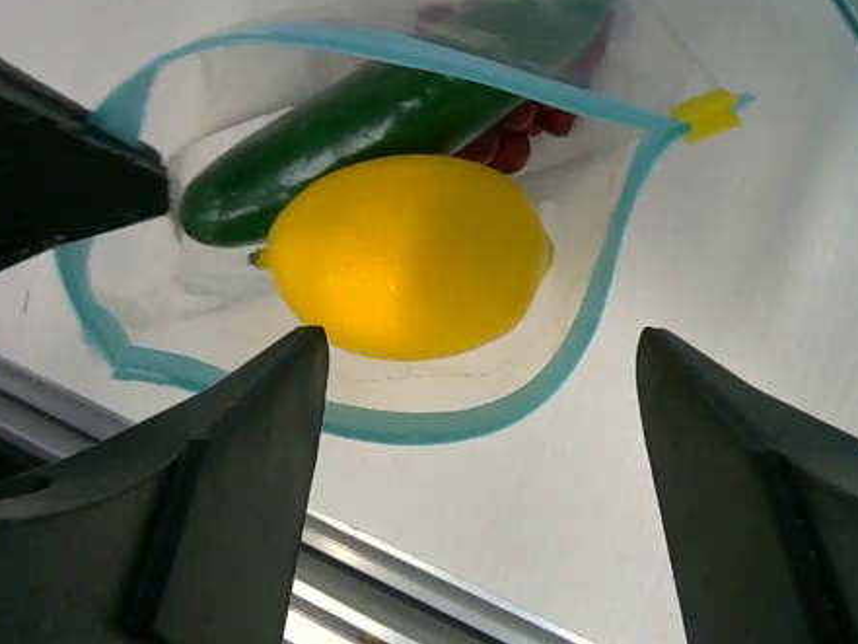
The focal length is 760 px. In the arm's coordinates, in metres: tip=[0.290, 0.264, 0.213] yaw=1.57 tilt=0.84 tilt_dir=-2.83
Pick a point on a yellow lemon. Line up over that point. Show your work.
Yellow lemon: at (407, 257)
Spot straight below the gripper: (631, 256)
Offset right in the picture: about -0.040 m
Offset up in the picture: about 0.011 m
Picture right, in the arm's axes = (cos(yaw), sin(yaw)) = (cos(1.57), sin(1.57)) = (0.001, 1.000)
Picture up, in the arm's axes = (-sin(yaw), cos(yaw)) = (-1.000, 0.001)
Move = offset right * picture right + offset up * picture up = -0.040 * (0.001, 1.000) + 0.011 * (-1.000, 0.001) = (-0.011, -0.040) m
New position = tip + move = (0.290, 0.264) + (-0.011, -0.040) = (0.279, 0.224) m
Length of the move = sqrt((-0.011)^2 + (-0.040)^2) = 0.041 m
Lined up before the move (within 0.02 m)? 0.041 >= 0.02, so no
